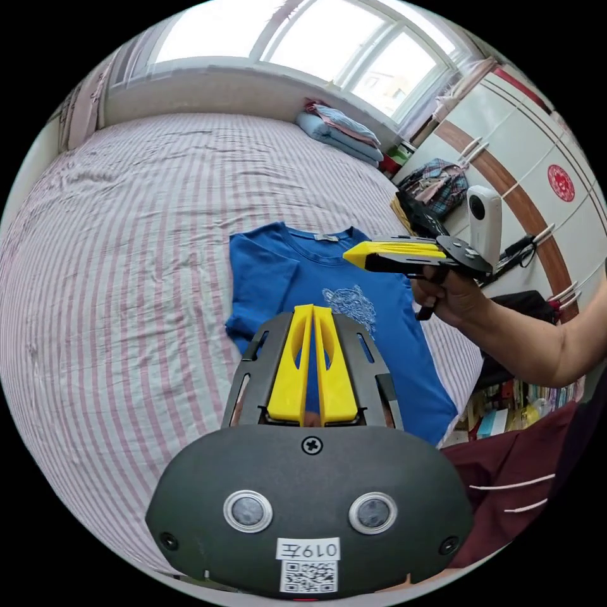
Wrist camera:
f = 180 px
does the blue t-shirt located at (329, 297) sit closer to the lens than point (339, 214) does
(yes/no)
Yes.

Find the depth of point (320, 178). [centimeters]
77.3 cm.

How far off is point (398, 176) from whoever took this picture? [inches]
I'd estimate 74.2 in.

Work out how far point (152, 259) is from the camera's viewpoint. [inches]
13.1 in.

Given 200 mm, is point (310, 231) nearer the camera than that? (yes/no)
No.

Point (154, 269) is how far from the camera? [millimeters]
It's about 330 mm away.

